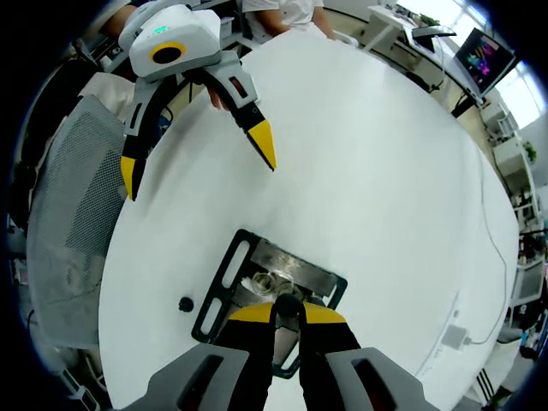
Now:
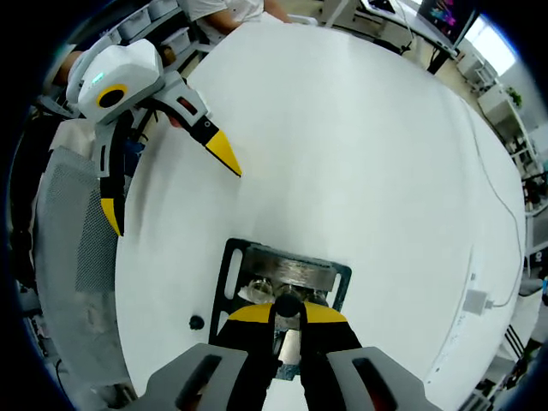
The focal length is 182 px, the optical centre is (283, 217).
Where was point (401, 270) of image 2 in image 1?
[393, 293]
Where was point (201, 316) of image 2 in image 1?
[192, 299]
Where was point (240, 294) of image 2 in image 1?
[243, 284]
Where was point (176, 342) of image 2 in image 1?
[160, 319]
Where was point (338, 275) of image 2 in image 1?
[335, 284]
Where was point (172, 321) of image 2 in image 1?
[161, 297]
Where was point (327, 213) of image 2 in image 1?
[337, 225]
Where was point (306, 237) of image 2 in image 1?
[314, 243]
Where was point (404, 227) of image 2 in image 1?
[403, 254]
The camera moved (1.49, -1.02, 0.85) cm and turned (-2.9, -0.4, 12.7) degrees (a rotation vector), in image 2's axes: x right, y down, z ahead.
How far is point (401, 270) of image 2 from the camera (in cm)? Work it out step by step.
In image 1: (393, 293)
Lens distortion: too large to triangulate
Depth ≈ 18.6 cm
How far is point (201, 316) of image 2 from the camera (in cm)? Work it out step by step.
In image 1: (192, 299)
Lens distortion: too large to triangulate
Depth ≈ 17.7 cm
